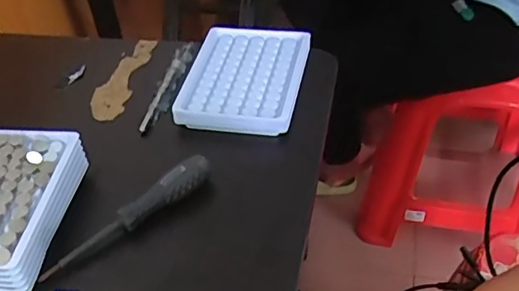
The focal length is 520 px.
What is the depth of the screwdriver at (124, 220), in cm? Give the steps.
Edge pixels: (39, 282), (205, 158)
True span parallel to the image plane ~ 14.9 cm
Apparent span = sqrt((205 - 39)**2 + (282 - 158)**2) = 207 px
Depth = focal length * true span / apparent span = 520 * 14.9 / 207 = 37.4 cm
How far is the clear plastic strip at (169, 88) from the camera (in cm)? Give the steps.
Edge pixels: (189, 43), (144, 134)
True span parallel to the image plane ~ 9.6 cm
Apparent span = sqrt((189 - 144)**2 + (134 - 43)**2) = 102 px
Depth = focal length * true span / apparent span = 520 * 9.6 / 102 = 48.9 cm
